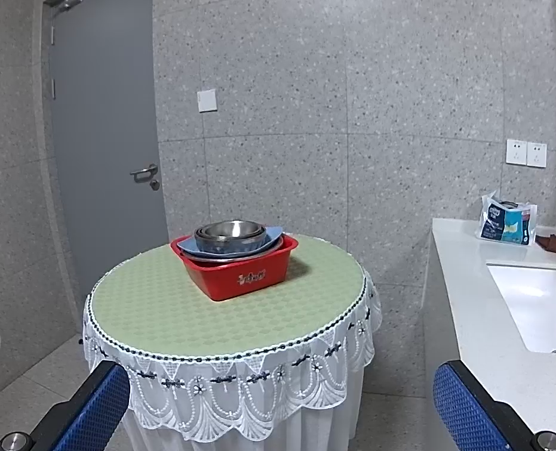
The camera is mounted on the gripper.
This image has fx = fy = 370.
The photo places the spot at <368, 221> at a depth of 1.4 m.
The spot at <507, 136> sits 1.1 m from the camera.
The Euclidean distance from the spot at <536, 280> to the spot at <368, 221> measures 0.7 m.
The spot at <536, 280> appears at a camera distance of 0.9 m.
